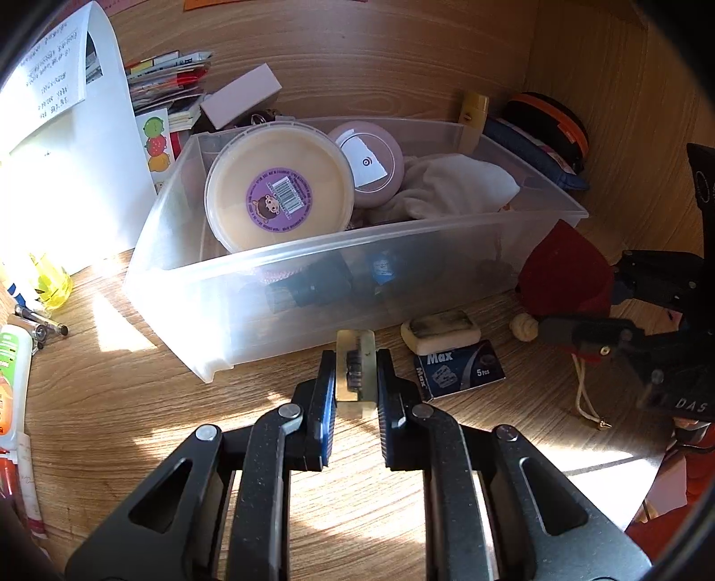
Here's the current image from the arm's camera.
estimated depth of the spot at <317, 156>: 0.106 m
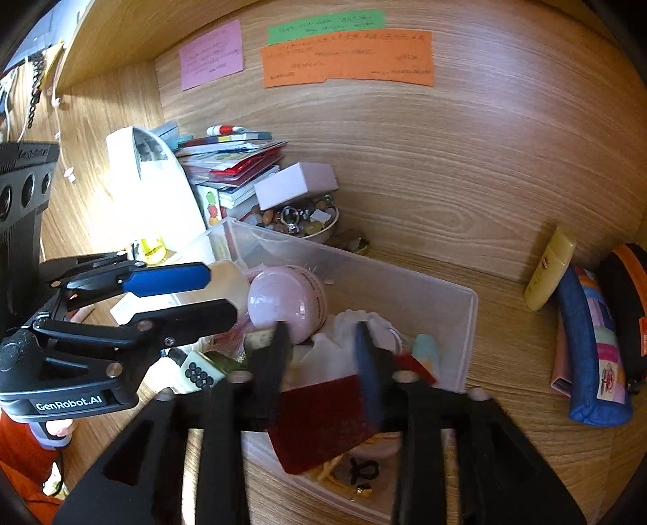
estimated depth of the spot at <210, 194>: 0.265 m
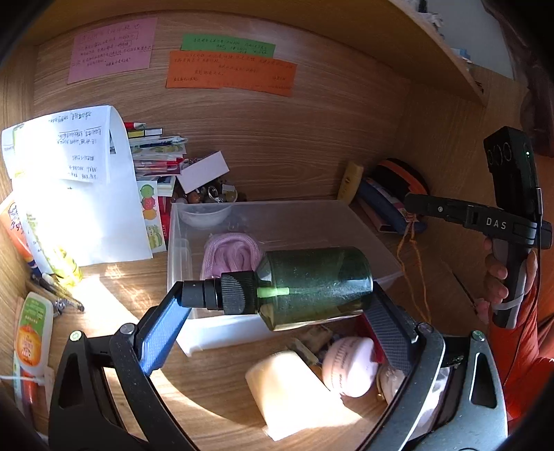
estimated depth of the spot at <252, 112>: 0.317 m
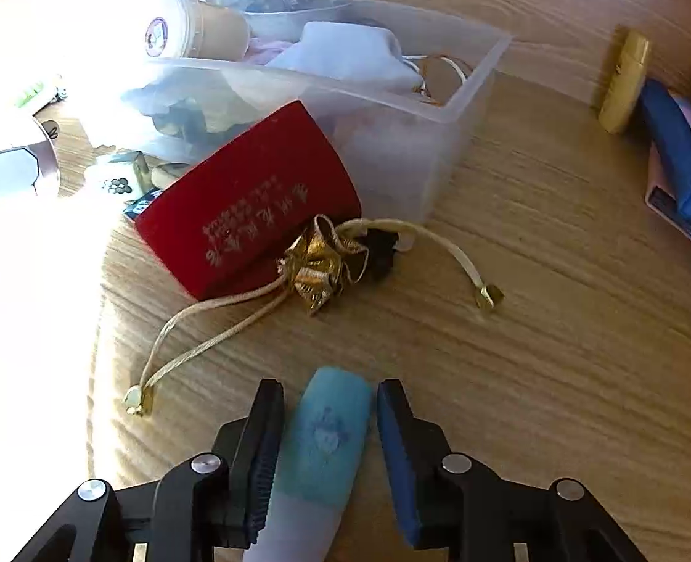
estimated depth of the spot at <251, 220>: 0.137 m
